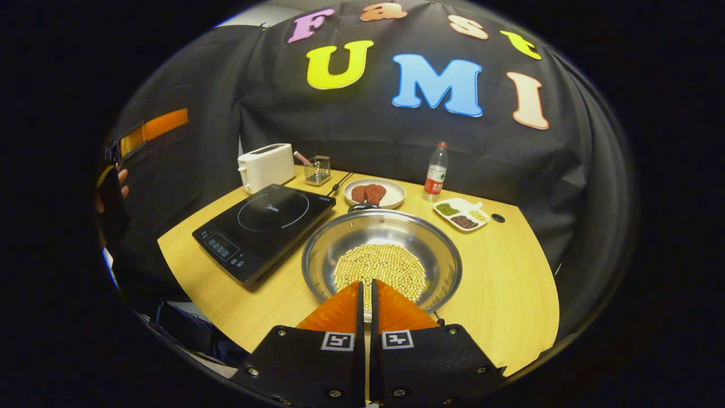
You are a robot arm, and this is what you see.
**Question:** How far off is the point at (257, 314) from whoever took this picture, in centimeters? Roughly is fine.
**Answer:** 22 centimeters.

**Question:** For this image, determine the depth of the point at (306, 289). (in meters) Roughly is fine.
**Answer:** 0.29 meters.

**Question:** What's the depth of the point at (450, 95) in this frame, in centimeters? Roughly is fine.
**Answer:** 50 centimeters.

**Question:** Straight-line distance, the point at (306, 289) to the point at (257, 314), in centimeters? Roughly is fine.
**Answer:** 11 centimeters.

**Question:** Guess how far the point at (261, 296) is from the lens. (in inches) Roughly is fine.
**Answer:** 10 inches.

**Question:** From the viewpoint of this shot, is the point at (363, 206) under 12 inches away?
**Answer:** Nope.

